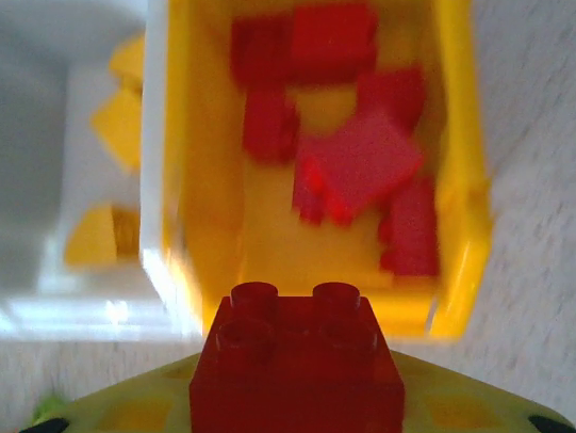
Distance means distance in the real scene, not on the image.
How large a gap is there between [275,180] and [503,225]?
12.3 centimetres

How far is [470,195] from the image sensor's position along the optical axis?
0.476 ft

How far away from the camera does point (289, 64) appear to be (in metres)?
0.216

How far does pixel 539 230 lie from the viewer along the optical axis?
0.211 m

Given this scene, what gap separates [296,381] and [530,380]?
0.627ft

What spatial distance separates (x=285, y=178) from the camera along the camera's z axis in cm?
23.4

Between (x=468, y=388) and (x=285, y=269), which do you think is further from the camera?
(x=285, y=269)

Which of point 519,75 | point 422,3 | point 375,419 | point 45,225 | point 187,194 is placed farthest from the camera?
point 45,225

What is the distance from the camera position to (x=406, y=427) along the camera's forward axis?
0.197 ft

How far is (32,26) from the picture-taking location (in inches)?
9.01

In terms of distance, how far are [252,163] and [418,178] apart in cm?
9.3

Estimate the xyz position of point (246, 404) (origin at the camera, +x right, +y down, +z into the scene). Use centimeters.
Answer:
(-0.6, 2.8, 6.3)

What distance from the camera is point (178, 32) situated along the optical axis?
0.174 meters

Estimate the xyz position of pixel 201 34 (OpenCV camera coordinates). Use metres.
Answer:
(-0.039, -0.081, 0.186)

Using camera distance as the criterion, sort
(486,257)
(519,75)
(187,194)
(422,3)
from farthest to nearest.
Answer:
(519,75) → (422,3) → (187,194) → (486,257)

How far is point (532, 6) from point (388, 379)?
0.244 metres

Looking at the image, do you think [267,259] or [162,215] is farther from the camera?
[267,259]

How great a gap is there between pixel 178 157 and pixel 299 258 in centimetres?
9.2

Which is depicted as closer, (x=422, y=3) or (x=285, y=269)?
(x=422, y=3)

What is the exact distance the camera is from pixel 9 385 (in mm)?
257

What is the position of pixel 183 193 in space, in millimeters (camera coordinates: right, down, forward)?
(-41, -9, 166)

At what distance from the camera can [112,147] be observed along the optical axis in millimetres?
224

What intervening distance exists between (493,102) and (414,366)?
189mm
